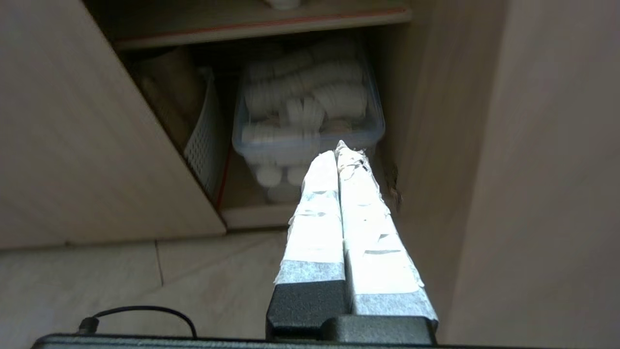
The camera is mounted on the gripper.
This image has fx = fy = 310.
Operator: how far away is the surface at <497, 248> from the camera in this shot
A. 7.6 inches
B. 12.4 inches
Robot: B.
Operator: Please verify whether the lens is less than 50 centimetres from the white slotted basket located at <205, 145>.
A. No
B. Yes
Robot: A.
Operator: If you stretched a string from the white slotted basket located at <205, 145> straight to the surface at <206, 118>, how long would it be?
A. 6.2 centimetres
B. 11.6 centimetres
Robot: A.
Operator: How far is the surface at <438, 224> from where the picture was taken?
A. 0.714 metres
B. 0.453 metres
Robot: B.
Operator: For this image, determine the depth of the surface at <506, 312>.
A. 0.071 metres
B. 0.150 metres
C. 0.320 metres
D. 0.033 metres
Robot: C.
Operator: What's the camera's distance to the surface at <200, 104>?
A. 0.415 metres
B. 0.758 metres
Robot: B.
